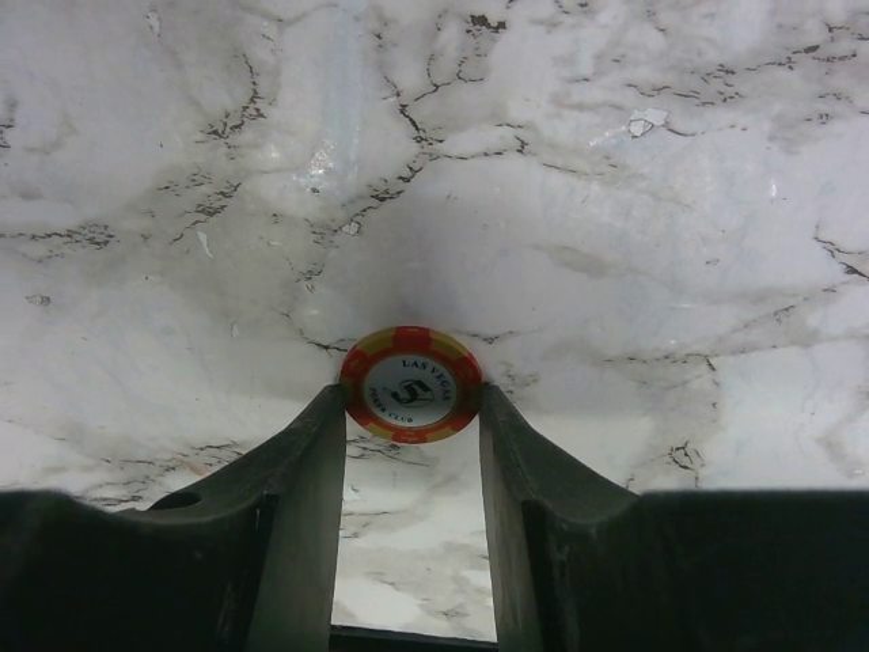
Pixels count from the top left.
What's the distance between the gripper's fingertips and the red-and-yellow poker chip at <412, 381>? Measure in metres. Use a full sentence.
Distance from the claw tips to the red-and-yellow poker chip at <412, 381> is estimated at 0.008 metres.
